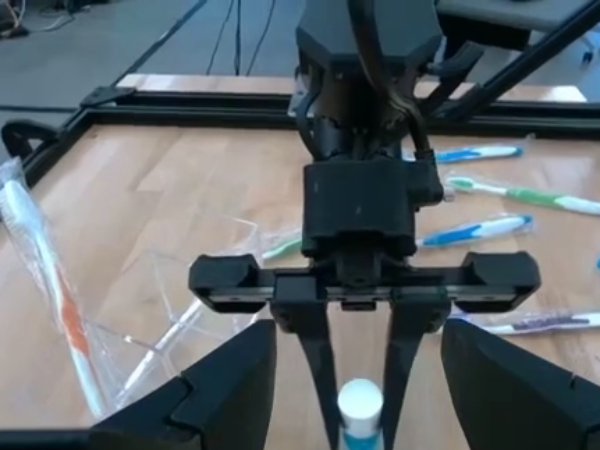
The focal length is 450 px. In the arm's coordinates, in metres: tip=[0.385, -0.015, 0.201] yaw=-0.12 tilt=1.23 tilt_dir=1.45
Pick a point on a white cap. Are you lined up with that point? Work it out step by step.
White cap: at (357, 421)
Spot straight below the gripper: below the picture
Offset right in the picture ≈ 0.009 m
Offset up in the picture ≈ 0.042 m
Picture right, in the arm's axes = (cos(yaw), sin(yaw)) = (cos(-0.12), sin(-0.12)) = (0.993, -0.120)
Picture up, in the arm's axes = (-sin(yaw), cos(yaw)) = (0.120, 0.993)
Move = offset right × picture right + offset up × picture up = 0.009 × (0.993, -0.120) + 0.042 × (0.120, 0.993) = (0.014, 0.041) m
New position = tip + move = (0.385, -0.015) + (0.014, 0.041) = (0.399, 0.026) m
Length of the move = √(0.014² + 0.041²) = 0.043 m
Lined up (within 0.02 m)? 0.043 ≥ 0.02, so no
